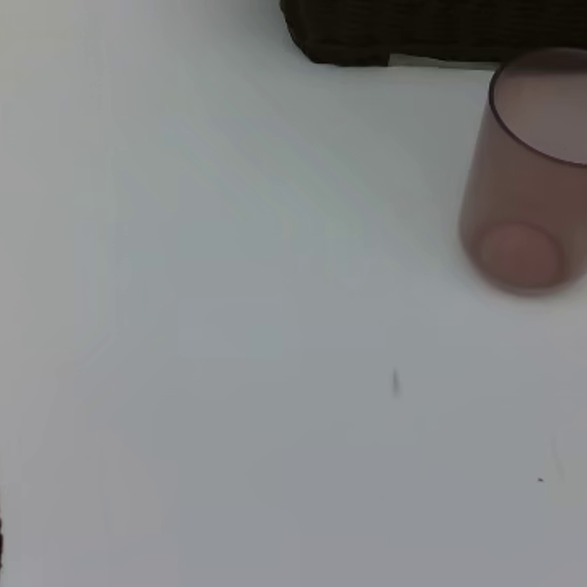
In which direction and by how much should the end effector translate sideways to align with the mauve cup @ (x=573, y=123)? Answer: Looks like 11.8 centimeters right.
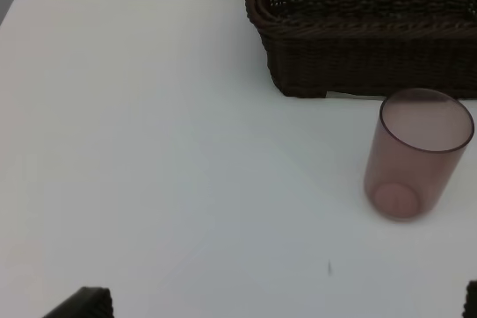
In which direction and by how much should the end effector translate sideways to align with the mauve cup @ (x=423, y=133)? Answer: Looks like 11.7 centimeters right.
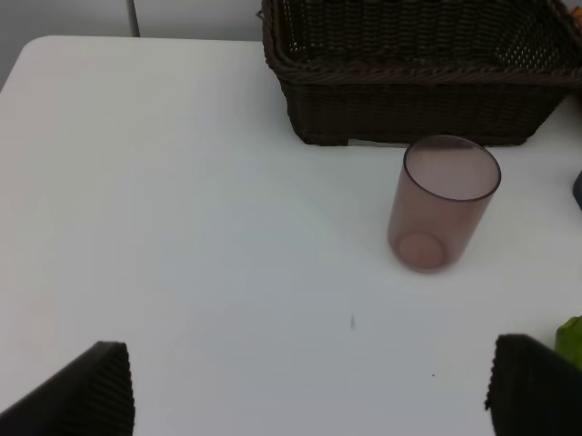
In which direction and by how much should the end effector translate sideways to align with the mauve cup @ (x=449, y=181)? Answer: Looks like 11.6 centimeters right.
